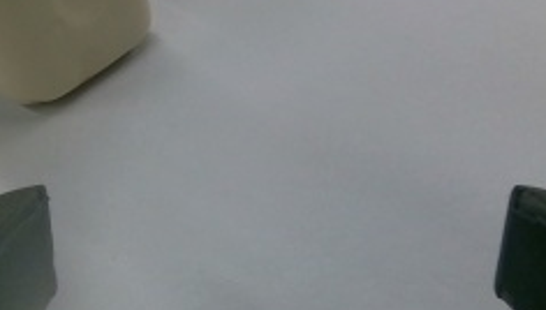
Estimate the camera's range to pixel <269, 58>. In cm, please. Roughly is fine. Return JSON.
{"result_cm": 23}
Estimate the camera's range to pixel <10, 31>. In cm, please. Roughly is fine. Return JSON.
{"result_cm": 18}
Estimate the camera's range to pixel <306, 290>. In cm, please. Roughly is fine. Return JSON.
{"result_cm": 15}
Estimate the camera's range to pixel <459, 130>. In cm, please. Roughly is fine. Return JSON.
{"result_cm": 19}
Estimate the camera's range to pixel <38, 75>. In cm, please. Roughly is fine. Return JSON.
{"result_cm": 19}
Estimate the camera's range to pixel <306, 42>. In cm, please. Roughly is fine. Return JSON.
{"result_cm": 24}
